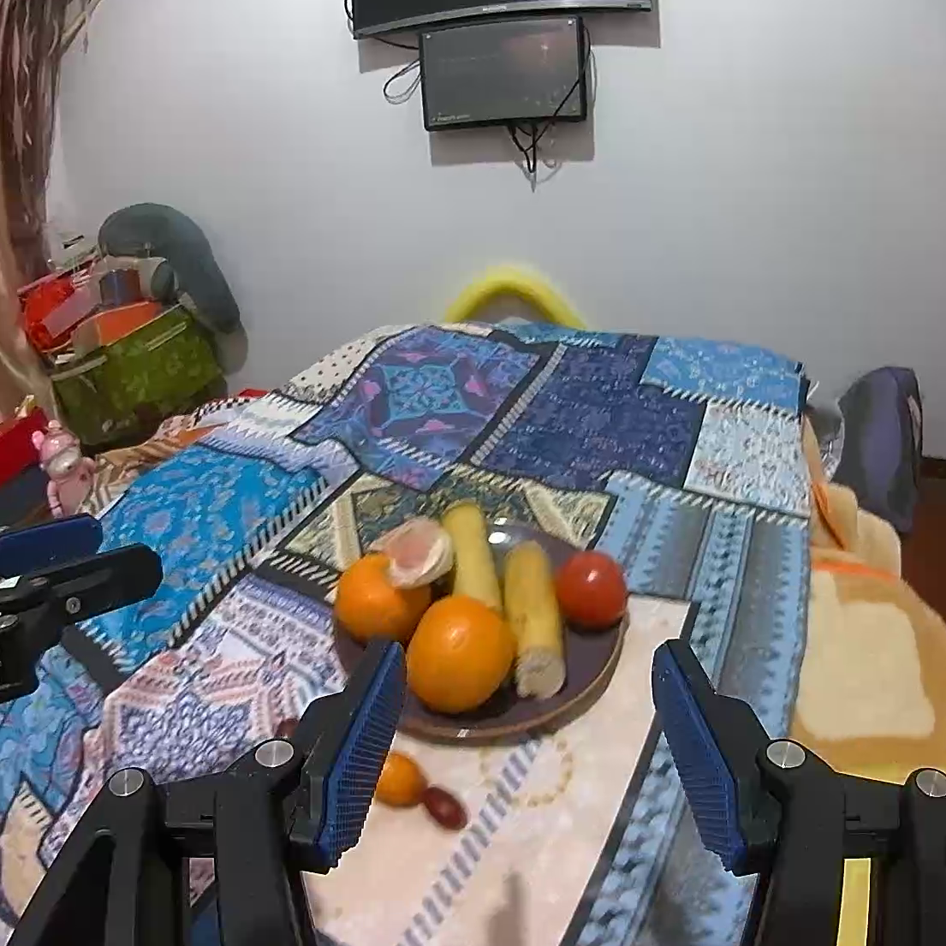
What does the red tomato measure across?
It's about 45 mm across.
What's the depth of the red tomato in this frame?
Roughly 328 mm.
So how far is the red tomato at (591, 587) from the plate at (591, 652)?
Approximately 41 mm.
